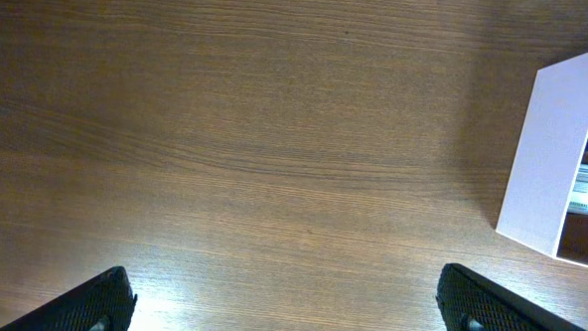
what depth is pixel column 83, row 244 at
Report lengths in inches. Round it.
17

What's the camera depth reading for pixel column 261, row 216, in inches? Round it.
16

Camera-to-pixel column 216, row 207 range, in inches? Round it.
16

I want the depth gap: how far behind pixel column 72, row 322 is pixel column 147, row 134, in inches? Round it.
13

